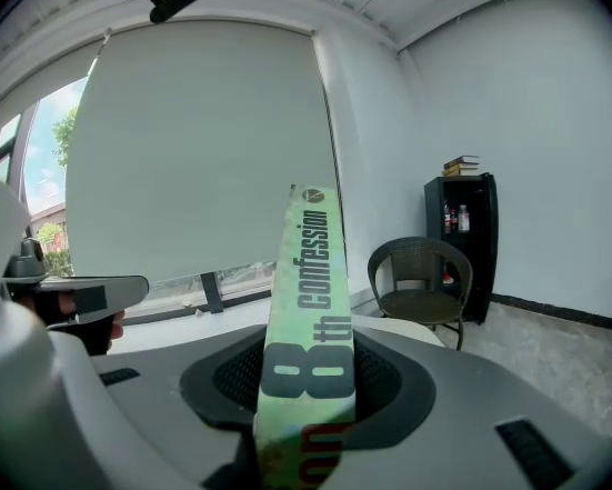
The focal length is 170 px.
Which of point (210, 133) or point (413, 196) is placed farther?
point (413, 196)

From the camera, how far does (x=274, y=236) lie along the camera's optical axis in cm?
101.1

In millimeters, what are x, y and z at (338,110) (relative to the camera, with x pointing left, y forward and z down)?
(-229, 989, -959)

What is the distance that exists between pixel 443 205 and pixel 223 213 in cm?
138.1

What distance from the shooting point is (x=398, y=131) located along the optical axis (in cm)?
109.7

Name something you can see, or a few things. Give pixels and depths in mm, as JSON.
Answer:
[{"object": "black shelf", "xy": [461, 233], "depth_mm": 926}, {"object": "dark wicker chair", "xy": [424, 278], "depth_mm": 896}]

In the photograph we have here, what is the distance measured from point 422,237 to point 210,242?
1269 millimetres

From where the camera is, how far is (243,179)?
2.936 ft

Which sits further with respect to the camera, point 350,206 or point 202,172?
point 350,206

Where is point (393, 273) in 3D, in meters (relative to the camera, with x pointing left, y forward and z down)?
(-0.556, 0.981, 0.185)

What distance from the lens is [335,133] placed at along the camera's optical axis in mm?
1071

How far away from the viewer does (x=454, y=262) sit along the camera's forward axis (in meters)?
0.74

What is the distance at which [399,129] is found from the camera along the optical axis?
1.10 meters

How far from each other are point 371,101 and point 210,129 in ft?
3.67

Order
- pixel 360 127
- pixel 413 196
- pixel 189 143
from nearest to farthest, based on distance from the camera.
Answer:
1. pixel 189 143
2. pixel 360 127
3. pixel 413 196

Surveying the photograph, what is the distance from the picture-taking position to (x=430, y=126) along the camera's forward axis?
1.23 meters

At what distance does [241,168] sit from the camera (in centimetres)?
88.1

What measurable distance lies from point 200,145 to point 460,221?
67.87 inches
